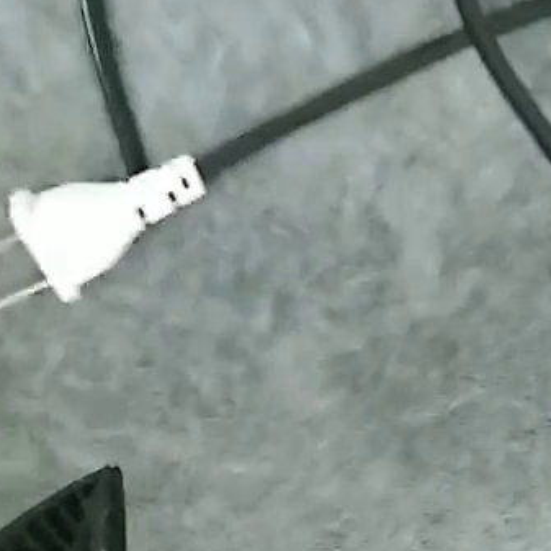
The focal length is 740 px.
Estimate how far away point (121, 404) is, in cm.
18.8
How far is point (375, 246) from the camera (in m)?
0.173
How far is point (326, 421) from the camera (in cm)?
19.1
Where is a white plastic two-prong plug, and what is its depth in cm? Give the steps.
Position in the image: (76, 228)
Edge pixels: (75, 183), (94, 276)
Apparent span = √((94 - 75)² + (276 - 183)²) = 95 px
Real span ≈ 2.0 cm
Distance from the camera = focal length × real span / apparent span = 740 × 2.0 / 95 = 15.6 cm
